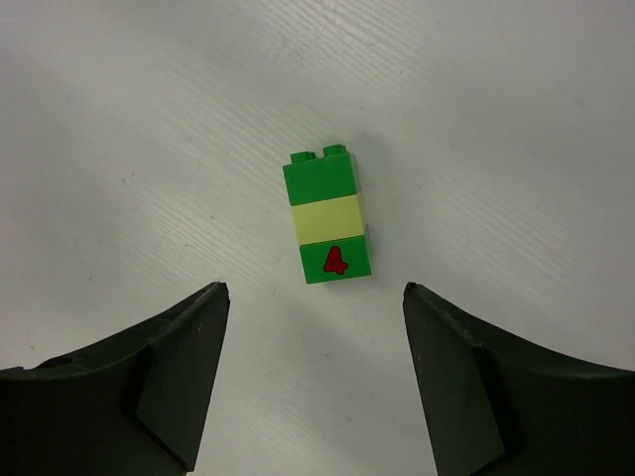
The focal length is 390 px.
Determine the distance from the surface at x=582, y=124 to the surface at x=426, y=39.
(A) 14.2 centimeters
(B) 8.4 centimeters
B
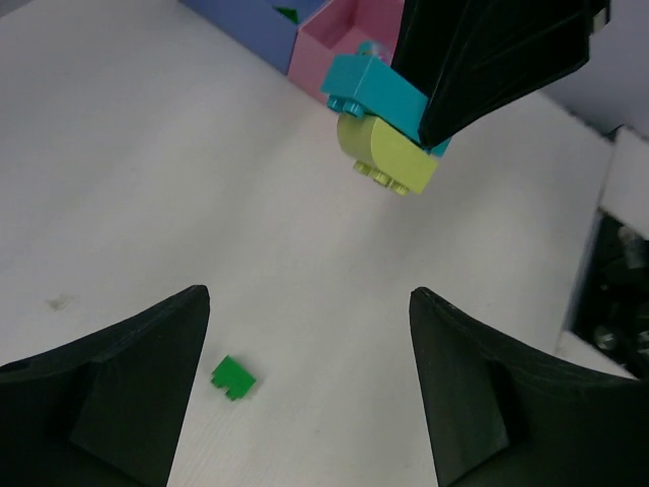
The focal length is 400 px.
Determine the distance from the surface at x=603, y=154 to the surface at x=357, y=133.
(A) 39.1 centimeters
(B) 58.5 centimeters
B
